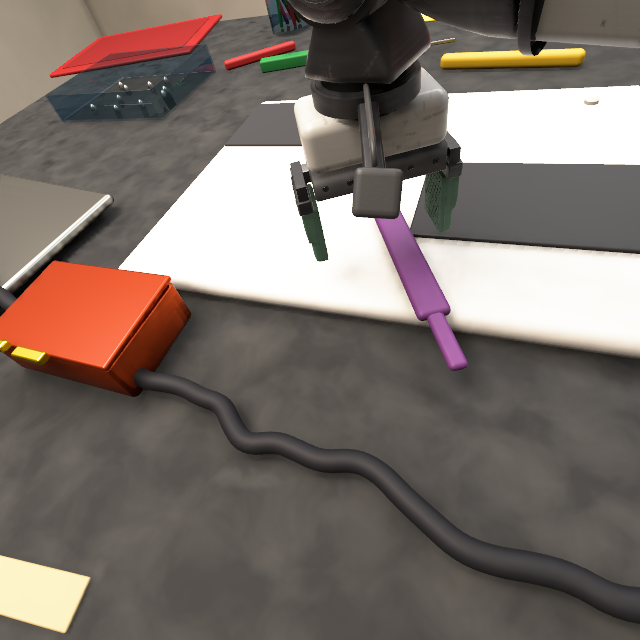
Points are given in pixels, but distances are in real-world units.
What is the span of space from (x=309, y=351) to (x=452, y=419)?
130 millimetres

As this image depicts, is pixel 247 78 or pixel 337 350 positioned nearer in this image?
pixel 337 350

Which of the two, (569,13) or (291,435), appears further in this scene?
(291,435)

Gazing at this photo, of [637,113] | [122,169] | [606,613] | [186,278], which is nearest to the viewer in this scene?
[606,613]

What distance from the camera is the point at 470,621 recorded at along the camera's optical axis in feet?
0.709

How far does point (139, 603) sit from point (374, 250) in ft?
1.071

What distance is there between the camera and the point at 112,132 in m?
0.754

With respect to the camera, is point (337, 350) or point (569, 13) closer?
point (569, 13)

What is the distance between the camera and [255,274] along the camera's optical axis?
0.393 m

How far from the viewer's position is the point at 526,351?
1.026 feet

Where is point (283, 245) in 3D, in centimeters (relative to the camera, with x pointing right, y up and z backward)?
(-3.8, 7.8, -41.4)

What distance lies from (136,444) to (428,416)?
0.232 m

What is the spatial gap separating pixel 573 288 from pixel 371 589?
0.869 feet

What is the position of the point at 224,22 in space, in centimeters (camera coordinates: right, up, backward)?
(-27.3, 85.1, -113.4)

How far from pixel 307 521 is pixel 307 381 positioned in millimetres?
107

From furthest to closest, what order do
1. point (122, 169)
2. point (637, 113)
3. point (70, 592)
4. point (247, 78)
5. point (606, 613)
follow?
point (247, 78) > point (122, 169) > point (637, 113) > point (70, 592) > point (606, 613)

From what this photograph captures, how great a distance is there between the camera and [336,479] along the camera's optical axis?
276 mm

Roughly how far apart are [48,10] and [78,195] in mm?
2447

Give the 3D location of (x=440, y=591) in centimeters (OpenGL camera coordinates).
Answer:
(6.9, -15.5, -22.7)

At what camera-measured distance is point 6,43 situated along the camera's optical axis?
6.479 feet

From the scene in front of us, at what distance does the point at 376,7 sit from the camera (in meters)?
0.200

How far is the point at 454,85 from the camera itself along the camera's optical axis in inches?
24.72

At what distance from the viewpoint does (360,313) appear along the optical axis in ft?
1.148
